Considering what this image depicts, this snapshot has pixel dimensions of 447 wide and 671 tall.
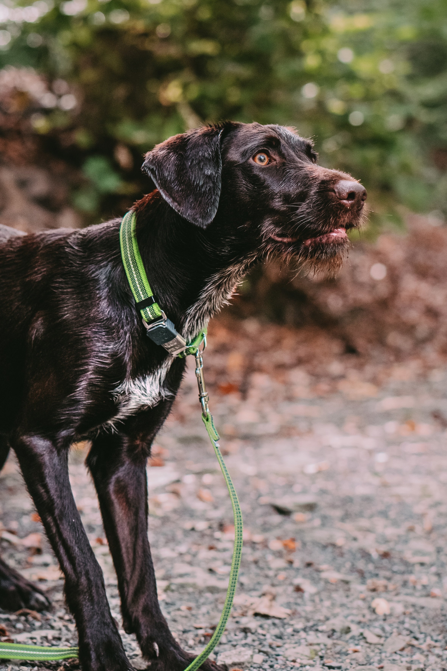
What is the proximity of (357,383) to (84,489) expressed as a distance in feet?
14.3

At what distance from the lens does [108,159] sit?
30.0ft

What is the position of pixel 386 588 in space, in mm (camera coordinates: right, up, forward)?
(881, -1366, 3857)

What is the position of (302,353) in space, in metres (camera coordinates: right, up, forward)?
(1.02, -0.23, 9.23)

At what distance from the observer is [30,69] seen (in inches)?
368

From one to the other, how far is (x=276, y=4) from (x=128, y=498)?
7482 mm

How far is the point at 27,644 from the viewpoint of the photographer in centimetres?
293

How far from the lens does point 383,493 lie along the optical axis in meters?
5.39

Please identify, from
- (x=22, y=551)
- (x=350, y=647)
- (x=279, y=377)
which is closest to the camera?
(x=350, y=647)

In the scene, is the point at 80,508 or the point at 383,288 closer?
the point at 80,508

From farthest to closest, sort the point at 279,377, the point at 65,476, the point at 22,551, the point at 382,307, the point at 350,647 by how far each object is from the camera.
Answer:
the point at 382,307, the point at 279,377, the point at 22,551, the point at 350,647, the point at 65,476

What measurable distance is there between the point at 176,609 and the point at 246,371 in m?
4.87

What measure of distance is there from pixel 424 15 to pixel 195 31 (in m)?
3.44

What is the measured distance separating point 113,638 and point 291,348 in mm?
6825

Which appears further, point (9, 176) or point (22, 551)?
point (9, 176)

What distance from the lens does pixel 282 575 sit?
3990 mm

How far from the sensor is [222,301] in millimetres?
3112

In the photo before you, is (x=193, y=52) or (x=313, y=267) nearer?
(x=313, y=267)

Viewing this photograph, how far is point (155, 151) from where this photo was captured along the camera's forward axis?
280 centimetres

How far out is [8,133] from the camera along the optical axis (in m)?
9.40

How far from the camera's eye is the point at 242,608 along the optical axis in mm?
3574

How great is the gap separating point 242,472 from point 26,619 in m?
2.62

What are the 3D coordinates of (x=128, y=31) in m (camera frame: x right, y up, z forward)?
(-1.23, 3.93, 9.17)
